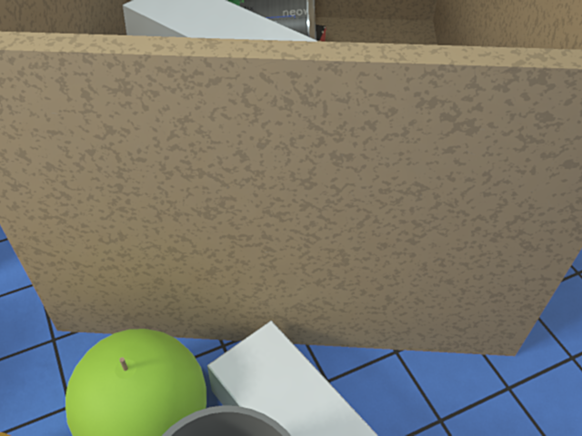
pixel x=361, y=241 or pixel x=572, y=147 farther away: pixel x=361, y=241
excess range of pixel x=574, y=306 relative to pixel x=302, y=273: 0.084 m
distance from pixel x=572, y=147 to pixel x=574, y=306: 0.200 m
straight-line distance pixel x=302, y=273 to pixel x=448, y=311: 0.092 m
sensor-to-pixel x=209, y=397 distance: 0.376 m
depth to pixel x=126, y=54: 0.235 m
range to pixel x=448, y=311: 0.362 m
